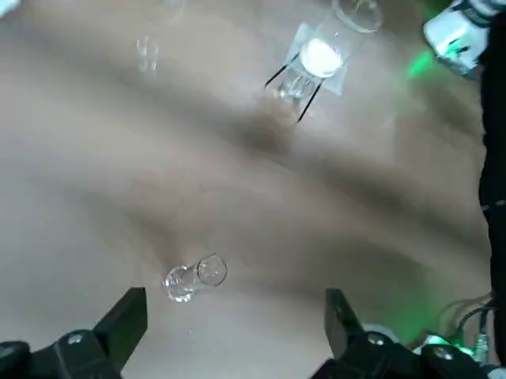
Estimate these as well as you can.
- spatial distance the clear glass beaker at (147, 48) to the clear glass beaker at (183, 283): 480 millimetres
